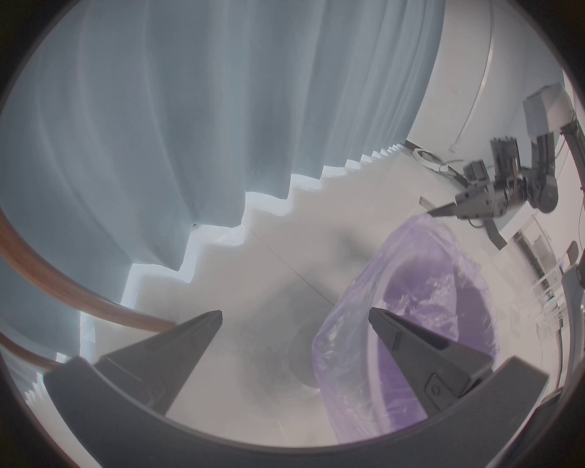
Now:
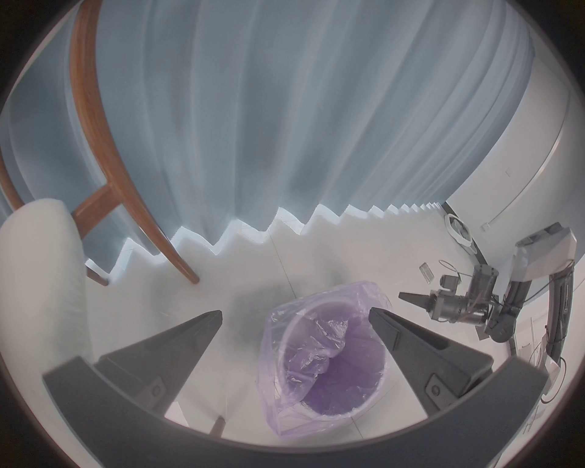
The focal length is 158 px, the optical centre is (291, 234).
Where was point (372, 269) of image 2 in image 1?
[379, 221]
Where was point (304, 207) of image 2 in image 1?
[277, 179]
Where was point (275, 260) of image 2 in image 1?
[268, 256]
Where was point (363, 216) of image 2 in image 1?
[341, 173]
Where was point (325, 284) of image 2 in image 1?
[342, 258]
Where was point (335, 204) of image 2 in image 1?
[309, 169]
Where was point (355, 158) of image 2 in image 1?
[313, 102]
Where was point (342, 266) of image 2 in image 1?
[349, 230]
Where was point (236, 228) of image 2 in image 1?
[202, 237]
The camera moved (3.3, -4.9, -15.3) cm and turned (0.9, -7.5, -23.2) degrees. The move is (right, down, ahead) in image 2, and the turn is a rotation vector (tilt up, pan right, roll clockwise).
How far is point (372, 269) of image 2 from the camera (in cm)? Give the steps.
Same point in image 1: (379, 221)
Lens distortion: too large to triangulate
Depth ≈ 66.9 cm
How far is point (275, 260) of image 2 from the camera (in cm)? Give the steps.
Same point in image 1: (268, 256)
Lens distortion: small
With the camera's turn undone = (268, 256) rotated by (-0.9, 7.5, 23.2) degrees = (281, 252)
Parallax in y = 252 − 260 = -8 px, too small to triangulate
Depth ≈ 57.0 cm
